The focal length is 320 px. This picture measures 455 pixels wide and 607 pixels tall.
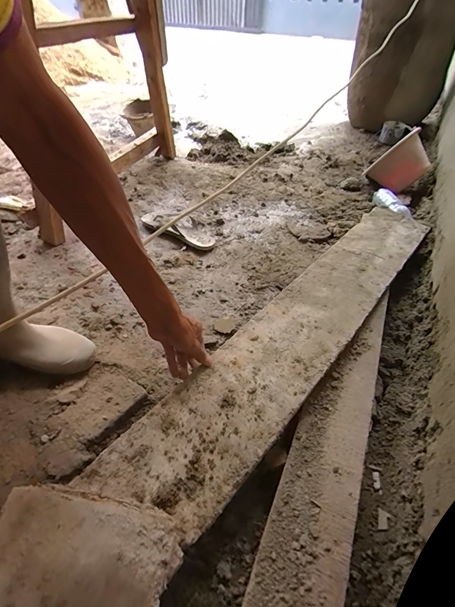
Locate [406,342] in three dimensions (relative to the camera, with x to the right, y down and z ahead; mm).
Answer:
(430, 94, 764)

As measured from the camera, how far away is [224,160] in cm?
152.0

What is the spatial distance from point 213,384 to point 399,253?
67.7 centimetres

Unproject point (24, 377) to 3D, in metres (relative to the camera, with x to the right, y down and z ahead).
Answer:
(-0.395, 0.143, 0.619)

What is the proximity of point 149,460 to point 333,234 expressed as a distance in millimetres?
968

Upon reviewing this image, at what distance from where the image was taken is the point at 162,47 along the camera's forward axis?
1105mm

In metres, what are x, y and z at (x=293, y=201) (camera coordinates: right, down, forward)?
(0.277, -0.430, 1.337)

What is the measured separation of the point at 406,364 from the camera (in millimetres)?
718

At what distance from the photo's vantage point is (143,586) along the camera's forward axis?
13.44 inches

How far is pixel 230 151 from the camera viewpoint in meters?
1.576

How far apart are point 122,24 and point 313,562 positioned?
1.507 m

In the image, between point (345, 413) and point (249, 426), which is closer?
point (249, 426)

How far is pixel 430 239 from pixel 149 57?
1122 mm

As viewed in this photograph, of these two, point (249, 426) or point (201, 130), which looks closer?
point (249, 426)

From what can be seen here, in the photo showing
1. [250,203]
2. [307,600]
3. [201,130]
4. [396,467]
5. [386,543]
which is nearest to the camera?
[307,600]

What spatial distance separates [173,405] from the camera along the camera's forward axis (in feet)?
1.743

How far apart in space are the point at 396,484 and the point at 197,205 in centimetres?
105.1

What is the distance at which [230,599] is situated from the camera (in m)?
0.430

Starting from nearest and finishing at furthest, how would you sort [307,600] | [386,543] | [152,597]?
1. [152,597]
2. [307,600]
3. [386,543]

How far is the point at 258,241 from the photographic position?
1.089 meters

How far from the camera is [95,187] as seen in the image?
347 mm

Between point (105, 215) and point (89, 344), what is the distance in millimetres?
372

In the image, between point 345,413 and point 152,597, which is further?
point 345,413
